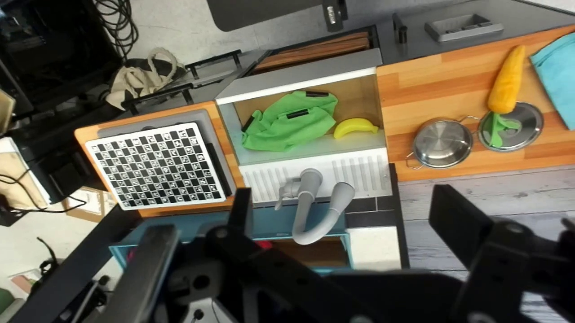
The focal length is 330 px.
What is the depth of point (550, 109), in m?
0.55
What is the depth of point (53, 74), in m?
1.16
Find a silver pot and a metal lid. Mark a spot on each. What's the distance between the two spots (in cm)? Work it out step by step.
Silver pot: pixel (444, 137), depth ~ 61.1 cm
Metal lid: pixel (518, 138), depth ~ 58.3 cm
Offset in the image plane ~ 11.8 cm
Depth offset = 61.1 - 58.3 = 2.8 cm
Distance = sqrt(offset in the image plane**2 + depth offset**2) = sqrt(11.8**2 + 2.8**2) = 12.1 cm
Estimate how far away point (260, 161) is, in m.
0.75
